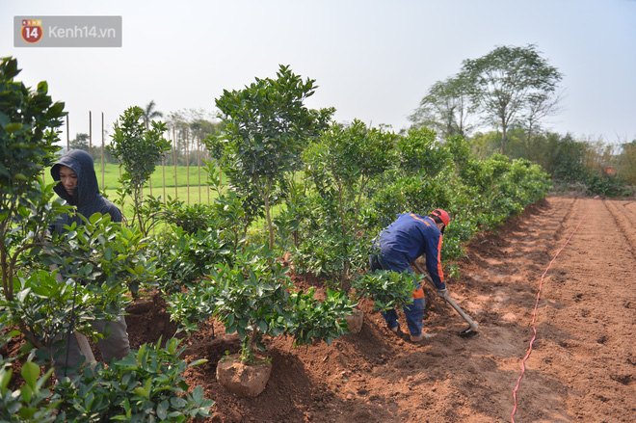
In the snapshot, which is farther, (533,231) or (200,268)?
(533,231)

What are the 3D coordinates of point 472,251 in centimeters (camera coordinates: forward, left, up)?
(794, -342, -87)

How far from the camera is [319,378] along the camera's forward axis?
3359 millimetres

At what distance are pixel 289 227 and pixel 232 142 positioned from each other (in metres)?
0.92

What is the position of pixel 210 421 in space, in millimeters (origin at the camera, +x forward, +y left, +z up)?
(2457, 735, -1437)

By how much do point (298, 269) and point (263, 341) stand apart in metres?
1.23

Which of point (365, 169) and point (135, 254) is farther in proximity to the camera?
point (365, 169)

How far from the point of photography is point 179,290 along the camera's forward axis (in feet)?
9.69

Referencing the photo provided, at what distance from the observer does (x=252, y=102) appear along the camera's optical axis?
3070 mm

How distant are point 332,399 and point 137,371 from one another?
1.85m

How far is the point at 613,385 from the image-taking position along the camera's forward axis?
3424 millimetres

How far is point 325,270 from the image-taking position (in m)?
4.21

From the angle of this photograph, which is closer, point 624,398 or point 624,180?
point 624,398

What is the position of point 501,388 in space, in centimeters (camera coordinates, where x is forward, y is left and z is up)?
(328, -168, -162)

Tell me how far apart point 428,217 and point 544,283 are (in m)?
3.39

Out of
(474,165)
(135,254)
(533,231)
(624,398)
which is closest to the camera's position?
(135,254)

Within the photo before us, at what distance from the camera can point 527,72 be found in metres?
30.2

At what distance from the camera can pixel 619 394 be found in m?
3.30

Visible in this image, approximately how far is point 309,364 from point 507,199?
9.46 m

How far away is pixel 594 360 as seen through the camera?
388 centimetres

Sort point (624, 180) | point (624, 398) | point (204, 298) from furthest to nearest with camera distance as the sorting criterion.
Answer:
point (624, 180), point (624, 398), point (204, 298)

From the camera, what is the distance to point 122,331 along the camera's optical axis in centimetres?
288

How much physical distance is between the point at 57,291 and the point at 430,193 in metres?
4.45
